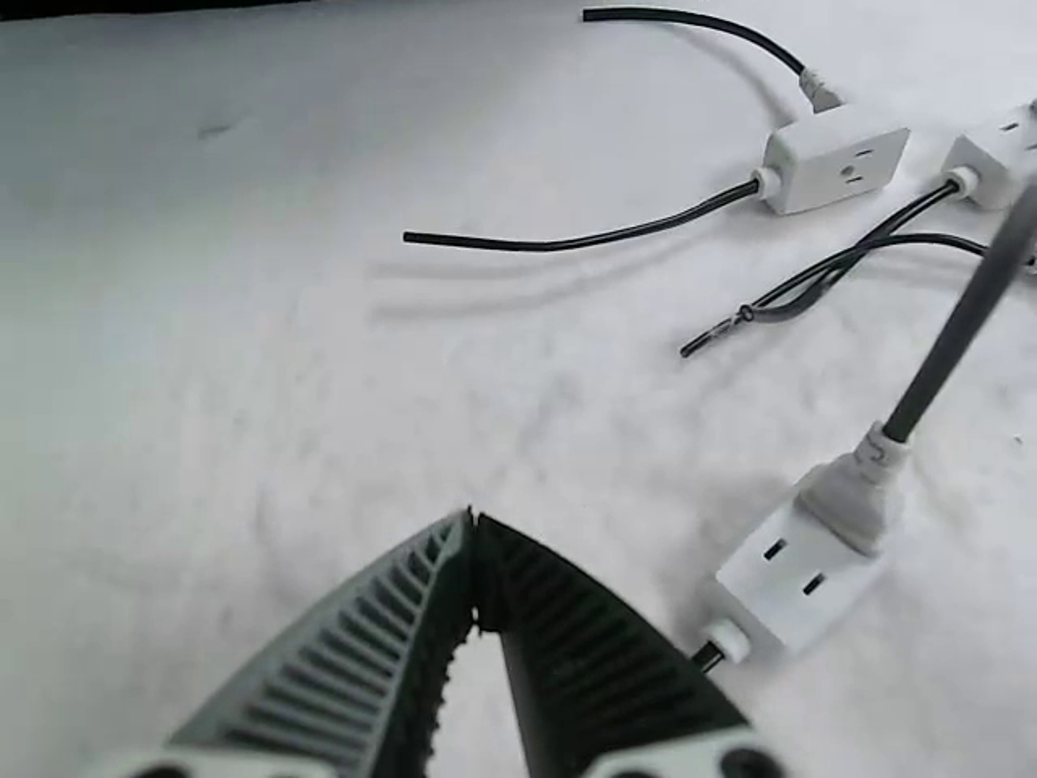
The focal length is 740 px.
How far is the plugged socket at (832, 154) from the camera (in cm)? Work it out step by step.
Physical size ~ 5.1 cm
Edges: (759, 178), (907, 131)
Apparent size = sqrt((907 - 759)**2 + (178 - 131)**2) = 155 px
Distance from the camera = focal length * physical size / apparent size = 740 * 5.1 / 155 = 24.3 cm
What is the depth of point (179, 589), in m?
0.185
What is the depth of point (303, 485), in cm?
19.7
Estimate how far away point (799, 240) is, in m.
0.223
